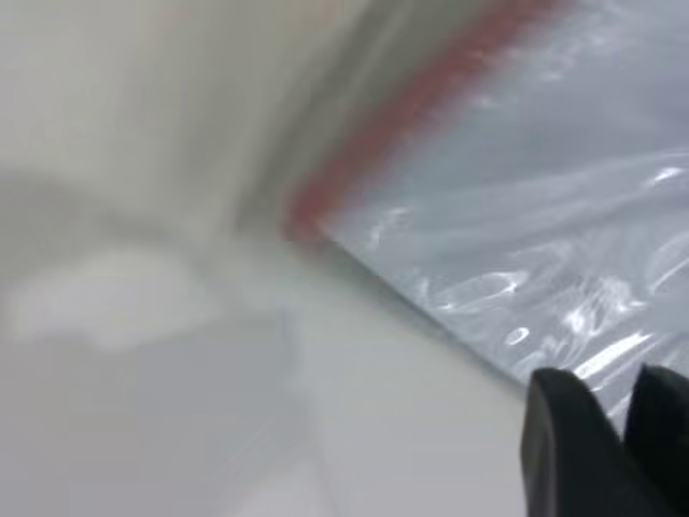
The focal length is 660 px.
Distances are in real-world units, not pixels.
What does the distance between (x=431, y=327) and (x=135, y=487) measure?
0.121m

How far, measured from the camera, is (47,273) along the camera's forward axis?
0.181 metres

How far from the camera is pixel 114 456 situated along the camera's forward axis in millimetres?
195

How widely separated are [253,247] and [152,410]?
0.192 feet

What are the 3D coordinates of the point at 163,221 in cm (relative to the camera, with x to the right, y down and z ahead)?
(-5.6, -1.3, 19.5)

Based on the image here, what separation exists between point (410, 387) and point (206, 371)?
0.082 m

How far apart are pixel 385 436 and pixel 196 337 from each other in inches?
3.32

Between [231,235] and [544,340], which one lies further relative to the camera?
[544,340]

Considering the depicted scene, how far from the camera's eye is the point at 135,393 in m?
0.196

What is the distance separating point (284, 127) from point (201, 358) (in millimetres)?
79

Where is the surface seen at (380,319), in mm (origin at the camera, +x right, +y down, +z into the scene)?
(11, 19, 240)

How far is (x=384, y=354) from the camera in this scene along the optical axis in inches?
9.54

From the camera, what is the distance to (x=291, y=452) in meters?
0.225

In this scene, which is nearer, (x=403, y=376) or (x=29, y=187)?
(x=29, y=187)

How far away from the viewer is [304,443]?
227mm

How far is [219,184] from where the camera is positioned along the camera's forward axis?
0.667 feet

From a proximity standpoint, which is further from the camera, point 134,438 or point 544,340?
point 544,340

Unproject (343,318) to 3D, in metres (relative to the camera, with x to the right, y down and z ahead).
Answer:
(-0.003, 0.018, 0.232)

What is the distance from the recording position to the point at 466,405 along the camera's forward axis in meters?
0.266

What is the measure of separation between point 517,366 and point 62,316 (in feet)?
0.575

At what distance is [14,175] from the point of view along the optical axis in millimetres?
175
